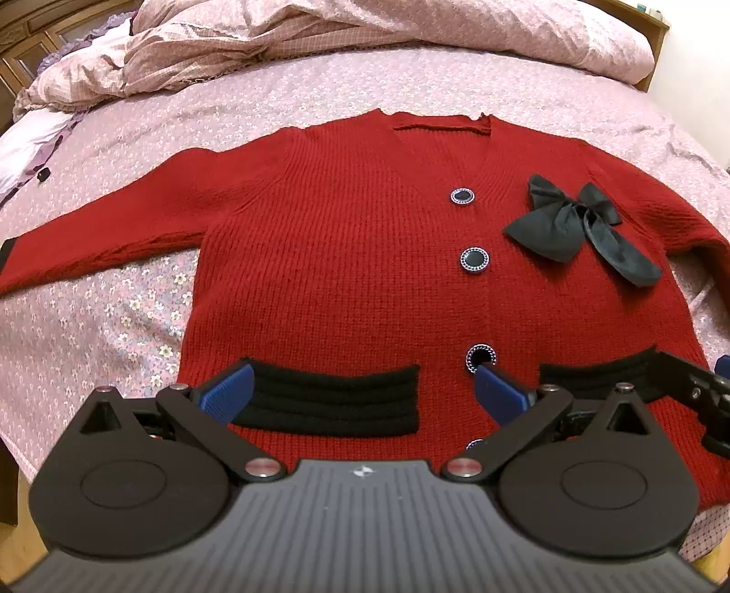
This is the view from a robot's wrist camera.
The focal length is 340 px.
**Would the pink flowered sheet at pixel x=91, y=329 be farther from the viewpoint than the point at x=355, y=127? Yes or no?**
no

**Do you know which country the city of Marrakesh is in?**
Morocco.

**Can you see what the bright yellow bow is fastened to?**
The bow is black, not yellow.

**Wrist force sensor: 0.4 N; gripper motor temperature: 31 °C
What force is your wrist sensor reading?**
My wrist force sensor reads 0.4 N.

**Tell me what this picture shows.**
A red knitted cardigan with dark buttons and a black bow is laid out on a bed, with my gripper in front of it.

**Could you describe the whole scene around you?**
I'm facing a bed covered in pale pink floral fabric, with a red cardigan spread out flat on it. Rumpled pink bedding is pushed up toward the far end, near some carved wood. My dark gripper with blue pads fills the bottom of the view.

